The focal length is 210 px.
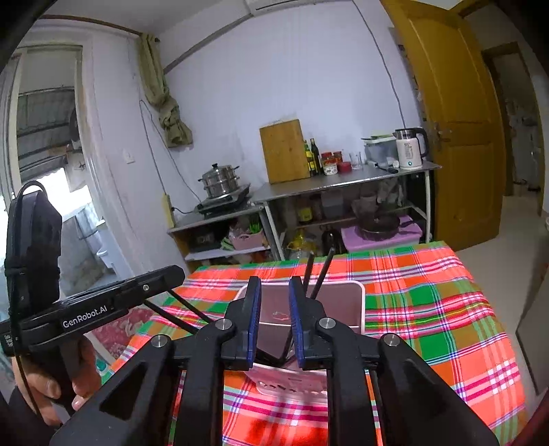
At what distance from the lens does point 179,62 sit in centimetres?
128.6

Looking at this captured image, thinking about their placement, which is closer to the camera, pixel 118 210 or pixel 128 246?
pixel 118 210

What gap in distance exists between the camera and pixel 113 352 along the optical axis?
3.798ft

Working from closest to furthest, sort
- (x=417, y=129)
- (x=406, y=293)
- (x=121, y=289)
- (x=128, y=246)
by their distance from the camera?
1. (x=121, y=289)
2. (x=406, y=293)
3. (x=417, y=129)
4. (x=128, y=246)

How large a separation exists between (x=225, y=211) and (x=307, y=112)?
0.932 m

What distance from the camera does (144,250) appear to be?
1.197 m

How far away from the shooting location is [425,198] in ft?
3.633

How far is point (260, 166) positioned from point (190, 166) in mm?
640

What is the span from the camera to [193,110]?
1.479 m

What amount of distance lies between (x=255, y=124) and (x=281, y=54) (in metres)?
0.629

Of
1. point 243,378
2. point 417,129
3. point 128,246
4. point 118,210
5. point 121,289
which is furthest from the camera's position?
point 128,246

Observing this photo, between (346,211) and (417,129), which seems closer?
(417,129)

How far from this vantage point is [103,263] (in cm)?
274.7

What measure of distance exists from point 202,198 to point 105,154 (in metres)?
0.939

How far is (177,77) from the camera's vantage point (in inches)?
53.11

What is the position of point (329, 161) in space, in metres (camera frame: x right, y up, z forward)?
(0.399, 0.490, 1.409)

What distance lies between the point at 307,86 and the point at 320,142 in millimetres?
446

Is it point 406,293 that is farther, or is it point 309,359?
point 406,293

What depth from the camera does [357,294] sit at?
0.207m

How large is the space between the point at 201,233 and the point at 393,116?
1.728 meters

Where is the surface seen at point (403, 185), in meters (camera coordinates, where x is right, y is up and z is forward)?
(0.972, 0.333, 1.335)

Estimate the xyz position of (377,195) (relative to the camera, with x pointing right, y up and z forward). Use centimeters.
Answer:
(75.5, 25.2, 137.4)

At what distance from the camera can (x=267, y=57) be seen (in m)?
1.214
